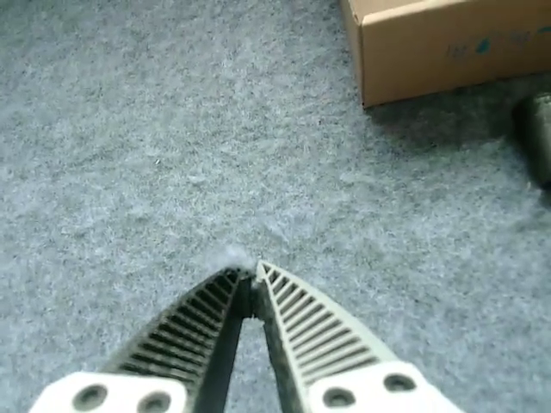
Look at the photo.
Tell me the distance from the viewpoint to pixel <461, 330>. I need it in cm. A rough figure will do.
14 cm
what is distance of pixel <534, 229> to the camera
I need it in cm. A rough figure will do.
15 cm
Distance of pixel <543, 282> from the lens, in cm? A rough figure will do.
14 cm
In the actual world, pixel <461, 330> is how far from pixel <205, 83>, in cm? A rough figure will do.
17 cm
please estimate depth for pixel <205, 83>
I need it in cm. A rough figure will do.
21 cm
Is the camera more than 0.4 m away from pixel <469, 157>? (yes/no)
no
